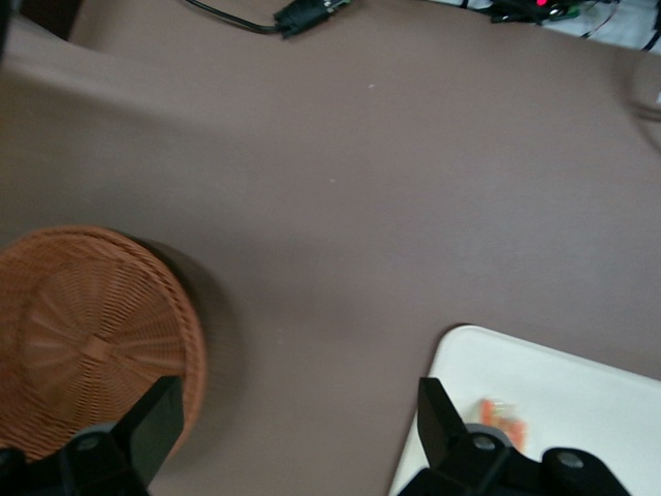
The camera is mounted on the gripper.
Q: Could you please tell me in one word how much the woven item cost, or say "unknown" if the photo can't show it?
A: Unknown
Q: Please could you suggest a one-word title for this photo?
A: Workspace
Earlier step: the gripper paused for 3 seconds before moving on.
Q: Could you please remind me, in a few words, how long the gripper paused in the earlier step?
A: 3 seconds
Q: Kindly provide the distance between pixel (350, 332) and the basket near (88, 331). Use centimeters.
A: 31.3 cm
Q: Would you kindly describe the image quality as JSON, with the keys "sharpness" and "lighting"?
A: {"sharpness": "slightly soft", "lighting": "dim indoor light with soft shadows"}
